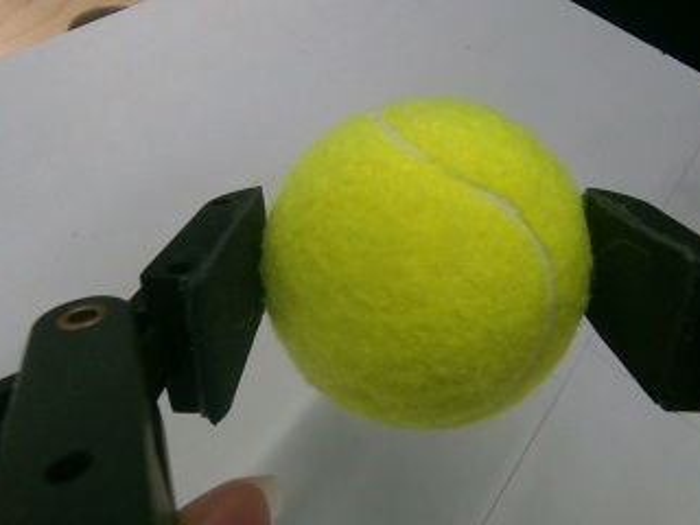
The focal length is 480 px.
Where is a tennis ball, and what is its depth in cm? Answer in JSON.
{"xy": [427, 250], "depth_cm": 8.1}
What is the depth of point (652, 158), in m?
0.273
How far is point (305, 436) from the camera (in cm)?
16.3
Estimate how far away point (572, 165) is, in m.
0.260
